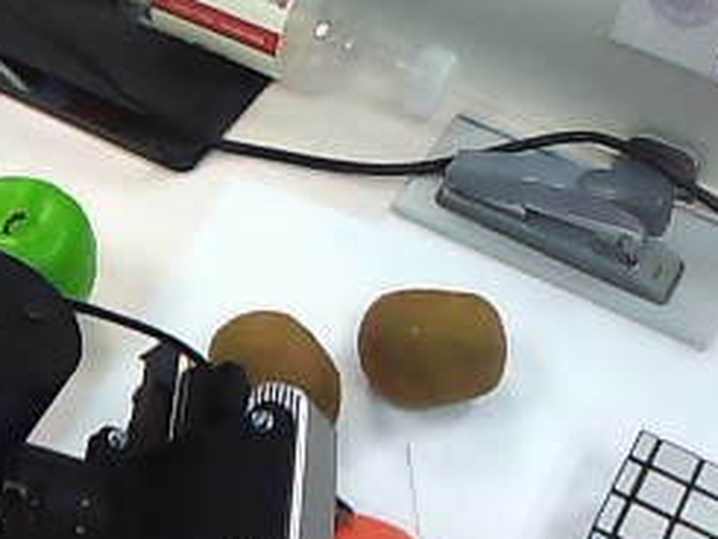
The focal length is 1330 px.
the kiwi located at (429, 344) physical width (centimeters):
6.9
